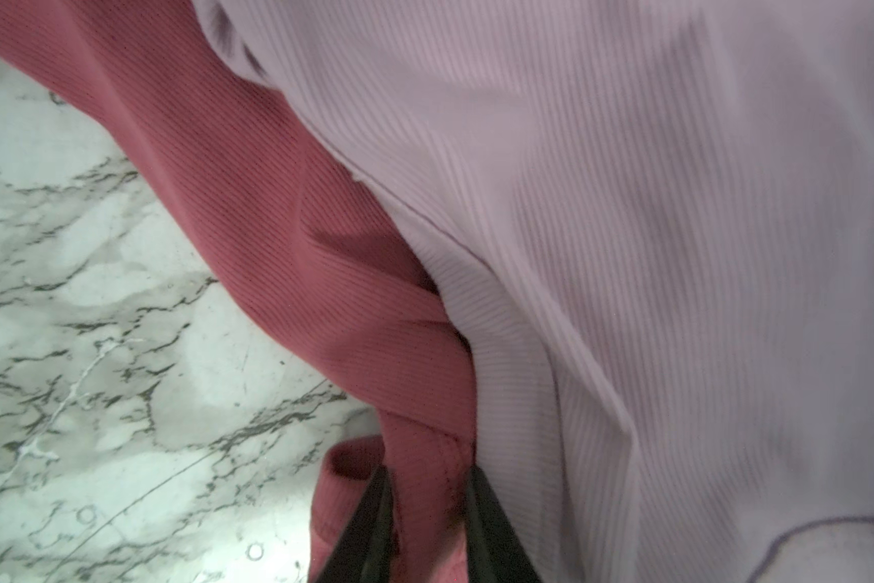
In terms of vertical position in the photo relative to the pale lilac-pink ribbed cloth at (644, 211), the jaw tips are further down.
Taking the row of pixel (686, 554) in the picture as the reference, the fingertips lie above it.
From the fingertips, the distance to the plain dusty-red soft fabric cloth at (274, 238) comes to 0.079 metres.
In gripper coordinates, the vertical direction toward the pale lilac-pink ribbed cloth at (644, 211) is up.
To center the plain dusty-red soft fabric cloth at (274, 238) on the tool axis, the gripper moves 0.044 metres to the left and 0.056 metres up.
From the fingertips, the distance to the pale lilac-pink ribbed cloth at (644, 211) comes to 0.085 metres.
